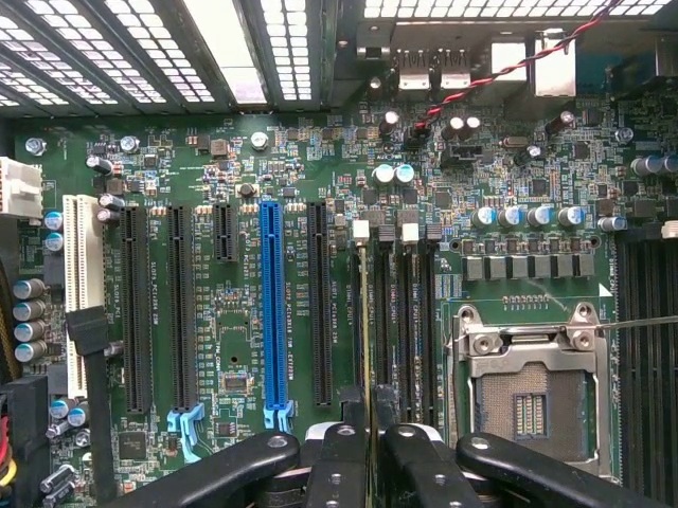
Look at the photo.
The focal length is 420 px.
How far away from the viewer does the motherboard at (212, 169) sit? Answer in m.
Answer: 0.189 m
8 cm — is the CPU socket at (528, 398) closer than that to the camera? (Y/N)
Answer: N
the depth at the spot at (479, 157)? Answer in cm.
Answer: 18.1 cm
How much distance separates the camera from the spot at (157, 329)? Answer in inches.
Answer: 7.4 in
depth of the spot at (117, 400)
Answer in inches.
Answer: 7.4 in
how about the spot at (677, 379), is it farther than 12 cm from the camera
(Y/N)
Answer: Y
